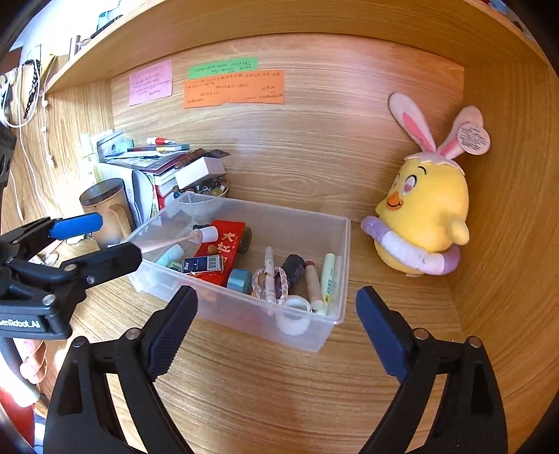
Input: More than 400 millimeters between the camera and the yellow chick plush at pixel [425, 217]? Return JSON.
Output: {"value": false}
Input: What's the distance to point [106, 231] from the camera position? In mm, please. Return JSON.
Output: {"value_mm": 276}
Input: So which is further, point [189, 313] or point [362, 377]? Return JSON.
Output: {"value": "point [362, 377]"}
